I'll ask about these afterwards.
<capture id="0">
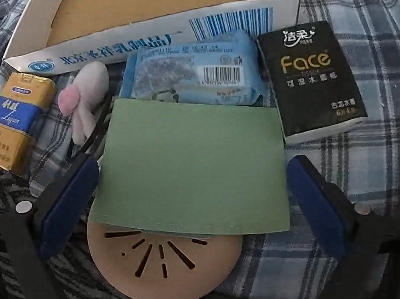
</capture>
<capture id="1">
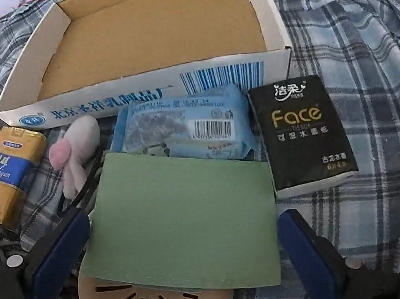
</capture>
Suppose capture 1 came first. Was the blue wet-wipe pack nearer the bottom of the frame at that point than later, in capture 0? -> Yes.
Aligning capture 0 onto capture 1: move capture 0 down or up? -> Down.
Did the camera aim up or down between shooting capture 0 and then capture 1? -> Up.
